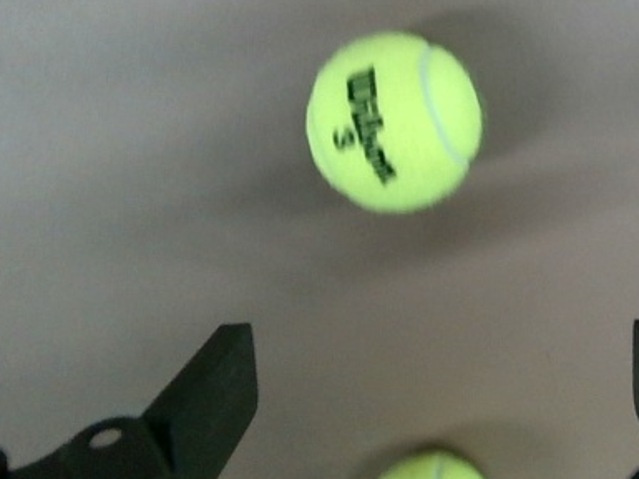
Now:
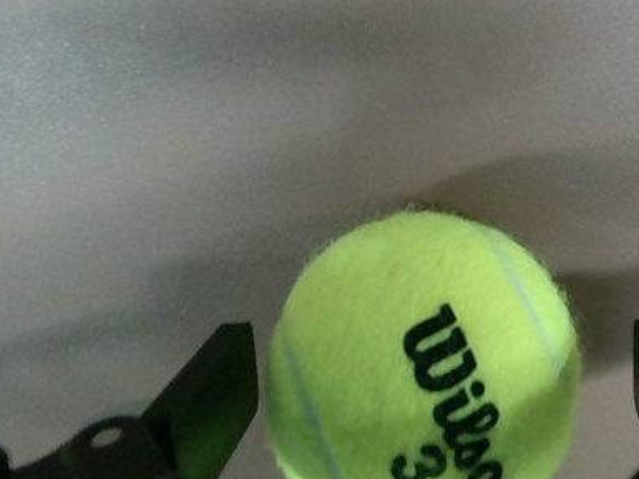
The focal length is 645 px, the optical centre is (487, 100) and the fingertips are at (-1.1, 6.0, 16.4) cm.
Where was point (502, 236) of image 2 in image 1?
[439, 41]
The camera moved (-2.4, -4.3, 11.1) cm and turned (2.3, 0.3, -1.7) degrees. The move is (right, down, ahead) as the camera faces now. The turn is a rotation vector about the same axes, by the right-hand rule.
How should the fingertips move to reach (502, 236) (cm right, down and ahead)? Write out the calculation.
In image 1: (439, 41)
Lens distortion: small
Corrected for the turn = (439, 41) rotated by (-2.3, -0.3, 1.7) degrees = (437, 66)
Shift in y = 66 - 236 = -170 px
Pixels from centre = 66 - 100 = -34 px
Depth = (focal length × move down - pixels from centre × move ahead) / shift = (645 × (-4.3) - (-34) × 11.1) / (-170) = (-2773.5 - (-377.4)) / (-170) = -2396.1 / (-170) = 14.1 cm
Right of the camera = (x - centre x) × depth / focal length = (502 - 487) × 14.1 / 645 = 0.3 cm
Down from the camera = (y - centre y) × depth / focal length = (236 - 100) × 14.1 / 645 = 3.0 cm
Offset = (right, down, depth) - fingertips = (0.3, 3.0, 14.1) - (-1.1, 6.0, 16.4) = (1.4, -3.0, -2.3) cm
If I closed now, would that point be between the fingertips? no
